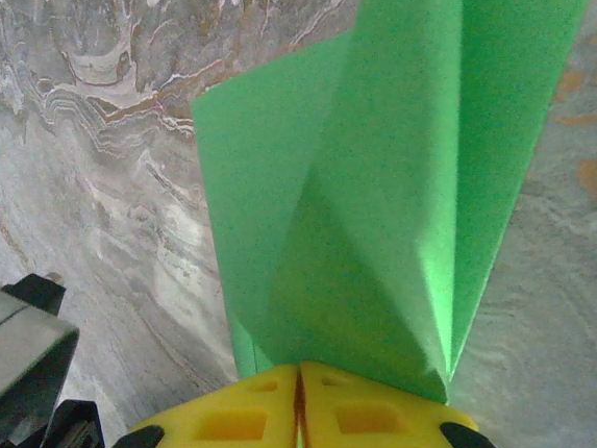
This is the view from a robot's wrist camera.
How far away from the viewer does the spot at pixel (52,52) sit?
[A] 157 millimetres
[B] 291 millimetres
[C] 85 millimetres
A

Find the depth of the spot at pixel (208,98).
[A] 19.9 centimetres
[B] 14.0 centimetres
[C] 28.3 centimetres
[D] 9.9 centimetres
D

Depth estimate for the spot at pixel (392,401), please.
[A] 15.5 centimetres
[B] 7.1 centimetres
B

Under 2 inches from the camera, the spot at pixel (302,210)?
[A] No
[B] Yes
A

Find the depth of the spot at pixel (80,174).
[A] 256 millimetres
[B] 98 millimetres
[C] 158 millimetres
C

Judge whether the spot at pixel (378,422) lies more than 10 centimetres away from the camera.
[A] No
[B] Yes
A

